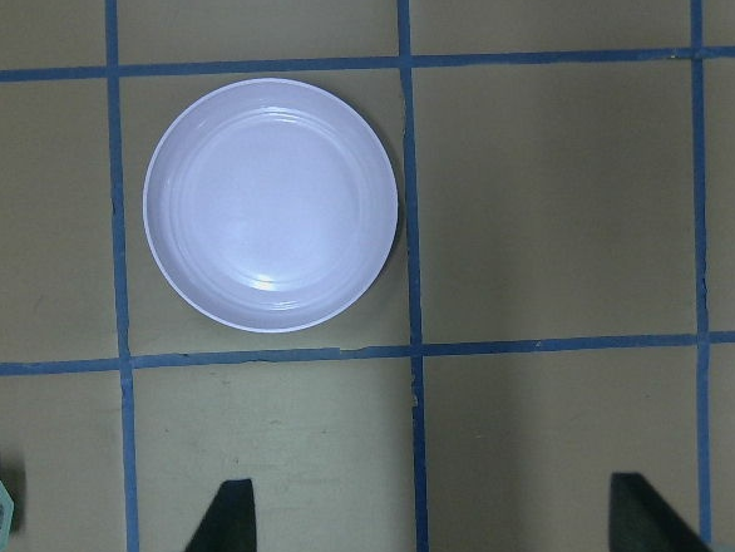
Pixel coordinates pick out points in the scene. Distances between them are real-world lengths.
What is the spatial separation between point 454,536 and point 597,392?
17.3 cm

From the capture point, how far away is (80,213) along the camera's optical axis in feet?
1.620

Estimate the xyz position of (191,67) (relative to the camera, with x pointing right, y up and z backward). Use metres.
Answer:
(-0.147, 0.175, -0.493)

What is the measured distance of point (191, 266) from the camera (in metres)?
0.479

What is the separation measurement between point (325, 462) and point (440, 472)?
3.86 inches

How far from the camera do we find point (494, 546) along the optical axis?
490 millimetres

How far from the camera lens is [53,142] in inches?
19.47

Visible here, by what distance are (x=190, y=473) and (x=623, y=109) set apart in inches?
18.83

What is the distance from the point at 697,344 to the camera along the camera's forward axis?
1.598ft

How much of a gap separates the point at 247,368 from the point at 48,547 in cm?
22.8

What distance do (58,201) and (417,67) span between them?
32.1 cm

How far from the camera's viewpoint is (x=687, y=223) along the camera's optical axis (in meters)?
0.487

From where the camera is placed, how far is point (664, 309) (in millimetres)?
488

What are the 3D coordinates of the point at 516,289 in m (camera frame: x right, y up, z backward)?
(0.126, -0.011, -0.489)

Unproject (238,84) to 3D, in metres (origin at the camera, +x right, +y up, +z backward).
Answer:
(-0.102, 0.152, -0.467)

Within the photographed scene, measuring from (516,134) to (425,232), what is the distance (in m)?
0.112

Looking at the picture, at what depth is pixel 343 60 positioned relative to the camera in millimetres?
491

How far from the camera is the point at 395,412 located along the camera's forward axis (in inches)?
19.31
